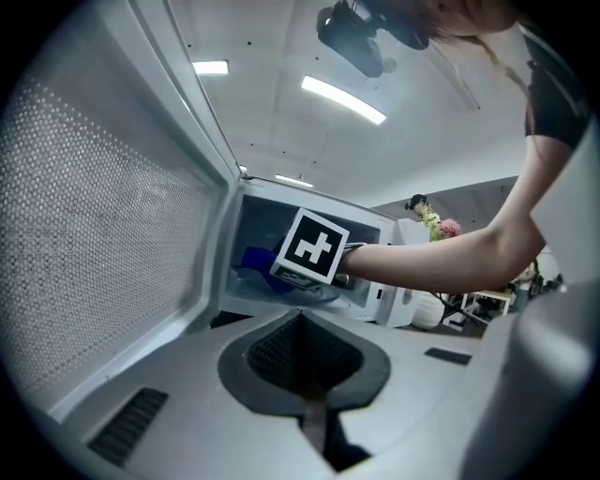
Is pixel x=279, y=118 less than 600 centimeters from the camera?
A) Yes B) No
A)
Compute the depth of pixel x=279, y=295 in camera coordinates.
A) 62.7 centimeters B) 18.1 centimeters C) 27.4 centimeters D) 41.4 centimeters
C)
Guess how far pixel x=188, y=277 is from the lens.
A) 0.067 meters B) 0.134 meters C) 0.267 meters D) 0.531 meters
B)
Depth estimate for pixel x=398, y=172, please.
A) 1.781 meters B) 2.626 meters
B)
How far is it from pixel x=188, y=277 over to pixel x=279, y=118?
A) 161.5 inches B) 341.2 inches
A)
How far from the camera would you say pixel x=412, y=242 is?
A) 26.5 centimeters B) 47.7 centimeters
A)
